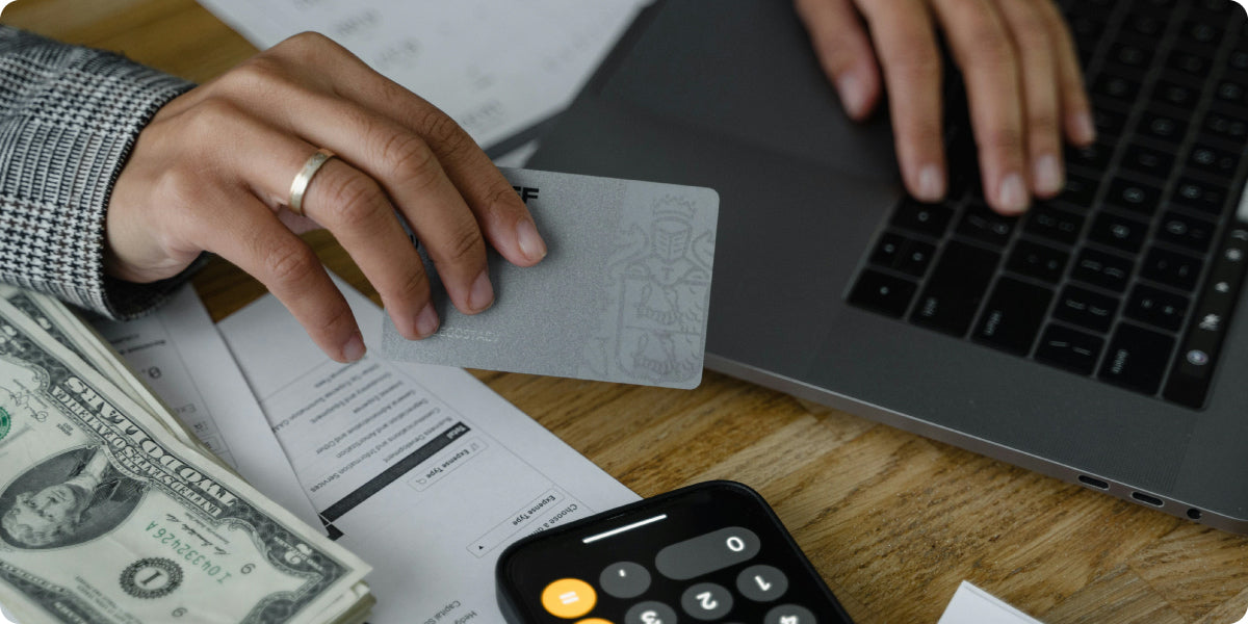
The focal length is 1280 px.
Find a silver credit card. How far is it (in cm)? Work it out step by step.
Location: (589, 288)
Edges: (385, 356), (713, 241)
Span in pixels = sqrt((713 - 385)^2 + (356 - 241)^2) = 348 px
Actual span ≈ 8.0 cm
Distance = focal length * actual span / span in pixels = 1280 * 8.0 / 348 = 29.4 cm
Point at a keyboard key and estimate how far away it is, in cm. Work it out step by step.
Location: (955, 288)
Edges: (931, 327), (980, 249)
Span in pixels = sqrt((980 - 931)^2 + (327 - 249)^2) = 92 px
Actual span ≈ 2.4 cm
Distance = focal length * actual span / span in pixels = 1280 * 2.4 / 92 = 33.4 cm
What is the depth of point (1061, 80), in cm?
39.0
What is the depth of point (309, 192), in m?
0.29
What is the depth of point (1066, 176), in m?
0.37
